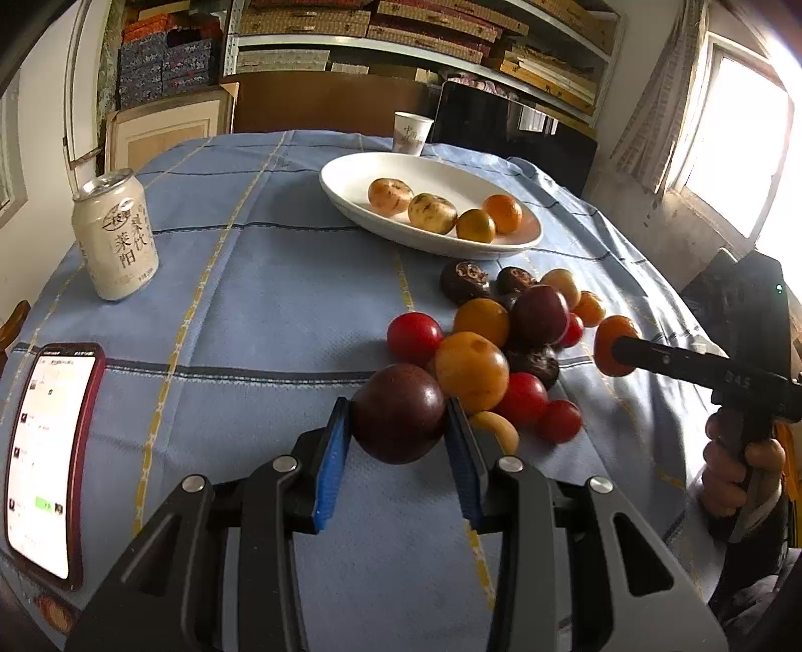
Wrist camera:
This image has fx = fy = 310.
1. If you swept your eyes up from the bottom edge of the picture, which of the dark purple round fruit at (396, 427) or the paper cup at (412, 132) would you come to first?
the dark purple round fruit
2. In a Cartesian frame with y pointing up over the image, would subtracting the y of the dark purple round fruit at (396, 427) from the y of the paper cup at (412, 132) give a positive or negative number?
positive
